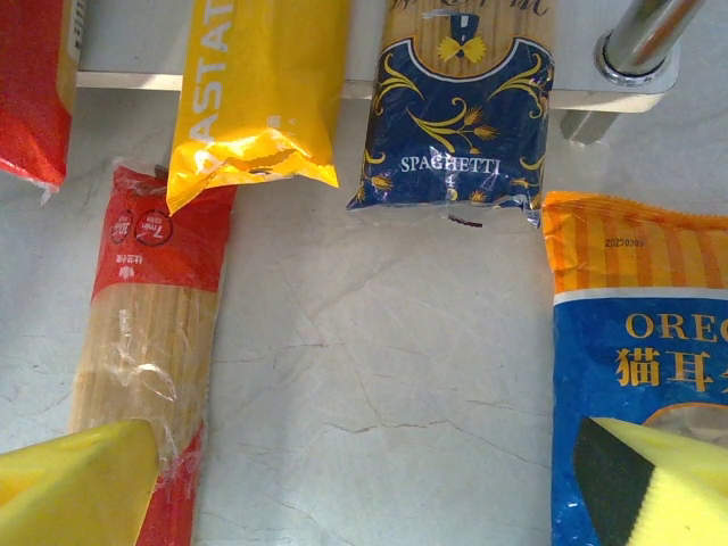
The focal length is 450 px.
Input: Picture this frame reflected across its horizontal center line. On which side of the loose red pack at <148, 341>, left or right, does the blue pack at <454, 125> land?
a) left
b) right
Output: b
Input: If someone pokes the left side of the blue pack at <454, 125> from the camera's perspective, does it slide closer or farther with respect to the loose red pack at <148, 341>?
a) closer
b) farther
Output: b
